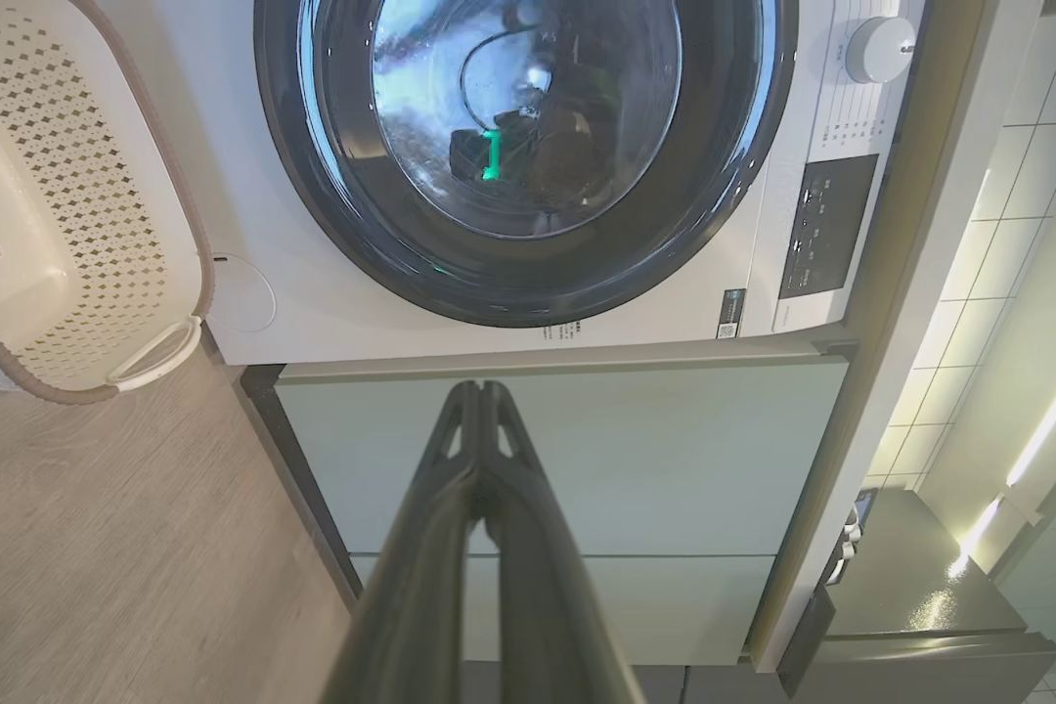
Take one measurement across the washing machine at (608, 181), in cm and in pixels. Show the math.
Real size ≈ 75.7 cm
Endpoints: (198, 181), (880, 181)
Size in the image = 880 − 198 = 682 px
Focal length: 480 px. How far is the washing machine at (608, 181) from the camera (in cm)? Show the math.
Distance = focal length × real size / size in the image = 480 × 75.7 / 682 = 53.3 cm
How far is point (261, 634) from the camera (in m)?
0.787
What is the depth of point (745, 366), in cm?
61.4
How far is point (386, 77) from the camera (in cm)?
48.4
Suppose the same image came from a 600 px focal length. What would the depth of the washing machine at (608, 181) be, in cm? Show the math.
Distance = focal length × real size / size in the image = 600 × 75.7 / 682 = 66.6 cm
